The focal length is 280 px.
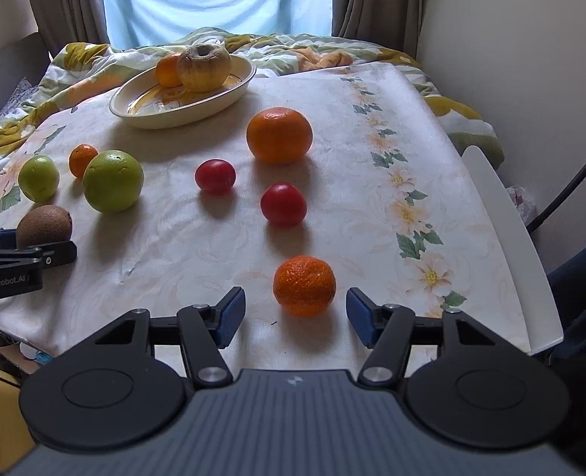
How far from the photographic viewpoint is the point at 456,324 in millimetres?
77

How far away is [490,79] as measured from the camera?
0.62 meters

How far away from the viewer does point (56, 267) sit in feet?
0.57

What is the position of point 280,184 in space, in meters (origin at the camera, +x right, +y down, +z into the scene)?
(-0.009, -0.038, 0.195)

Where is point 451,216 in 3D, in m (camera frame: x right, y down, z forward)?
(0.129, -0.016, 0.203)

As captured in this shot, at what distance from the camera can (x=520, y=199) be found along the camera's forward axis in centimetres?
56.4

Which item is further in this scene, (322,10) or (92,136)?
(322,10)

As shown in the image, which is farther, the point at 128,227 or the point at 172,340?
the point at 128,227

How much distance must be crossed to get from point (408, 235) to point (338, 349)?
101mm

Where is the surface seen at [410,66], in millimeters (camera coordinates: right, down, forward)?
(442, -639, 845)

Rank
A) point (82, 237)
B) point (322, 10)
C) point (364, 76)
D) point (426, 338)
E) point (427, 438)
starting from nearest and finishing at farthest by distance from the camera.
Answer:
point (427, 438) < point (426, 338) < point (82, 237) < point (364, 76) < point (322, 10)

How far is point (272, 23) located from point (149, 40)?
728 mm

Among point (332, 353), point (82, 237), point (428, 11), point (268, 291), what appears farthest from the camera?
point (428, 11)

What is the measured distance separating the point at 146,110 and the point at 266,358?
32.9 centimetres

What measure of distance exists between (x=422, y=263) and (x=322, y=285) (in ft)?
0.30

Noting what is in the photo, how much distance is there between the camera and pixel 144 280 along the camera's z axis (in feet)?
0.57

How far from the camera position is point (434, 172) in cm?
23.5

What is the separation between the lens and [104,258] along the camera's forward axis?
18.2cm

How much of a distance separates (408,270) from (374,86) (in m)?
0.29

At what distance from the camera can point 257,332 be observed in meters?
0.16

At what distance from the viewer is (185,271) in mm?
179

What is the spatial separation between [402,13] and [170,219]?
58.23 inches

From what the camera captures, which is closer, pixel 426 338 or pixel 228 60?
pixel 426 338
